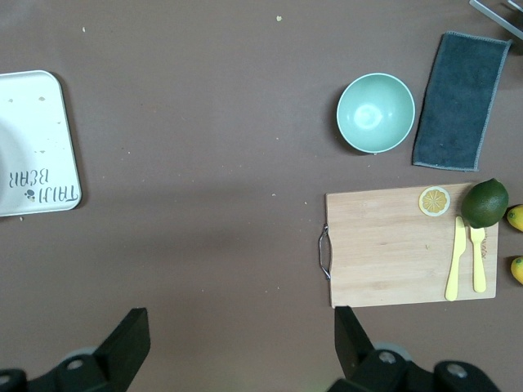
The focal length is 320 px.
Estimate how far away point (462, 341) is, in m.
0.66
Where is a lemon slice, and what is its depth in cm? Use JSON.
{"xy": [435, 199], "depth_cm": 59.7}
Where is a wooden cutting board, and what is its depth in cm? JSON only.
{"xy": [391, 256], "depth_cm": 62.0}
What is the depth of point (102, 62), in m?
0.58
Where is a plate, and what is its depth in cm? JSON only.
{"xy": [38, 175], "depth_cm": 61.8}
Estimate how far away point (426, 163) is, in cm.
59.5
